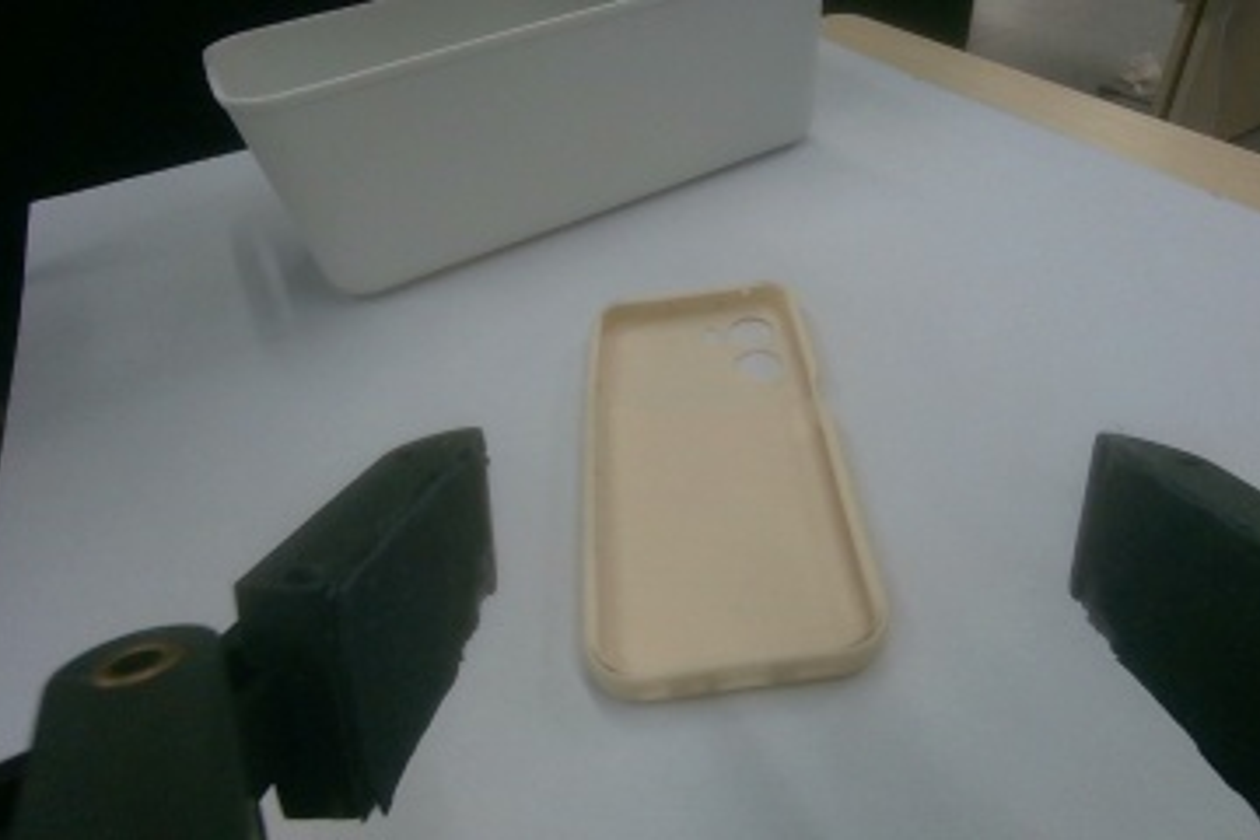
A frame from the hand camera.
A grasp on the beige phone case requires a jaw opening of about 3.3 inches.
